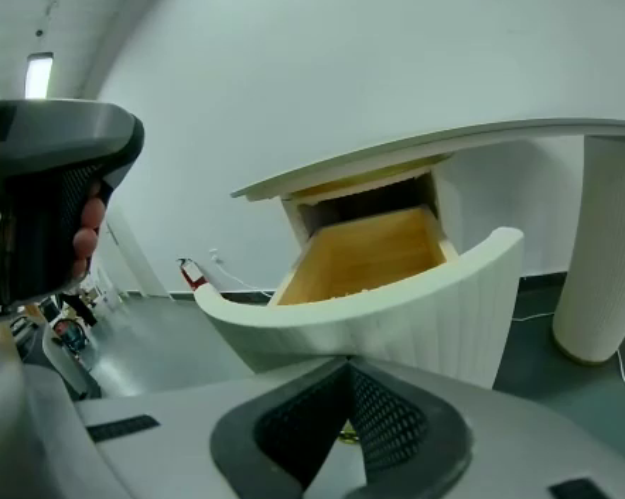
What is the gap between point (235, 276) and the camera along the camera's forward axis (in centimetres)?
151.0

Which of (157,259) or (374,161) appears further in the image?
(157,259)

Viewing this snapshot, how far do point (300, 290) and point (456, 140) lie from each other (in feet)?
0.932

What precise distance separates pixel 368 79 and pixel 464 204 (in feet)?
2.000

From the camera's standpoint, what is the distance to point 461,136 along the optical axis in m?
0.183

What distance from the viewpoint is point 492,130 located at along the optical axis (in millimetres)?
171

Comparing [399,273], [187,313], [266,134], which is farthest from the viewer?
[187,313]

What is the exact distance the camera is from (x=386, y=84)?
0.629 m

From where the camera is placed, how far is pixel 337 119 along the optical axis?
0.768 meters

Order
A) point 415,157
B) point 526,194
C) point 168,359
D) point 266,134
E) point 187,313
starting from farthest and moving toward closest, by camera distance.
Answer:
point 187,313, point 168,359, point 266,134, point 526,194, point 415,157

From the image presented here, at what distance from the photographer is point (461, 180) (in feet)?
2.204

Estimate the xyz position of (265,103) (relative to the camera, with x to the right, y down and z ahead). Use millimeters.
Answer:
(-230, -638, 855)

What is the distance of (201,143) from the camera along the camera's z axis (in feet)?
3.615

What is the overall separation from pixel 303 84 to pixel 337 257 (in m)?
0.757

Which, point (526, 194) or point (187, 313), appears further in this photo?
point (187, 313)

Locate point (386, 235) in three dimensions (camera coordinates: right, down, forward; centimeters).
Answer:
(14.2, -2.8, 39.2)

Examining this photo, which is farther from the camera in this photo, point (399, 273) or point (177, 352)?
point (177, 352)

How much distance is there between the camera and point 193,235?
1.516 metres

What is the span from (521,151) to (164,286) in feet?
10.015

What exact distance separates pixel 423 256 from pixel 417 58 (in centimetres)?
71.8

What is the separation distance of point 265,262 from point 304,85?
953 millimetres

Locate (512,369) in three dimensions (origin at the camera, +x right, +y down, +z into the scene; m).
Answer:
(0.687, 0.437, 0.488)

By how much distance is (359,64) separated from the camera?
63.1cm
